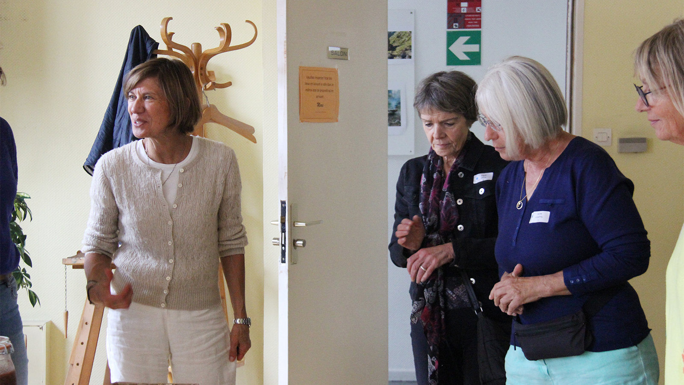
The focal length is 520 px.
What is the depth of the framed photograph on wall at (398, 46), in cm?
314.6
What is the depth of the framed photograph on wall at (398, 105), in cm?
319.5
